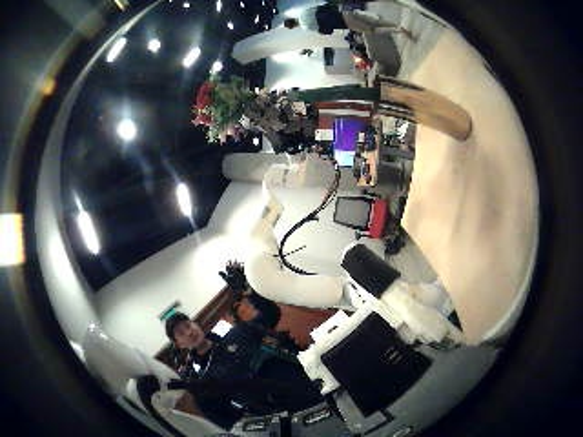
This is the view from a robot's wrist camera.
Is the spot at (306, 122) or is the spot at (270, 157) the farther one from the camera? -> The spot at (270, 157)
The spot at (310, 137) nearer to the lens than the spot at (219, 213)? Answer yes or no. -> Yes
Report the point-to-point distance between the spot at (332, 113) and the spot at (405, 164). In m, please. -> 2.76m
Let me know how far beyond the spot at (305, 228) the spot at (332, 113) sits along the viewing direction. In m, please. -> 1.07m
